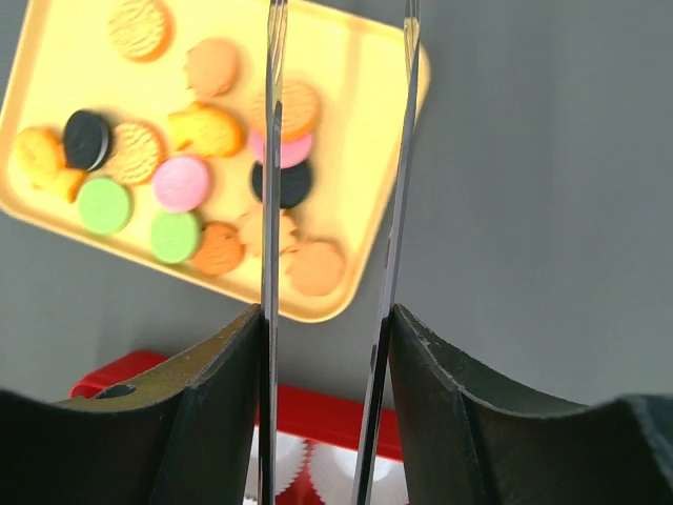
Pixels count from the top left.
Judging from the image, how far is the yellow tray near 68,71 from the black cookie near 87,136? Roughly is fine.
The Euclidean distance from the yellow tray near 68,71 to the black cookie near 87,136 measures 6cm.

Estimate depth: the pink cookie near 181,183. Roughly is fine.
The pink cookie near 181,183 has a depth from the camera of 31cm.

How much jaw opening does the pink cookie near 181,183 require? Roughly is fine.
To fit around the pink cookie near 181,183, the fingers should spread 4cm.

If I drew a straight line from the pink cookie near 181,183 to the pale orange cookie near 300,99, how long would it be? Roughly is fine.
A straight line from the pink cookie near 181,183 to the pale orange cookie near 300,99 would be 11cm long.

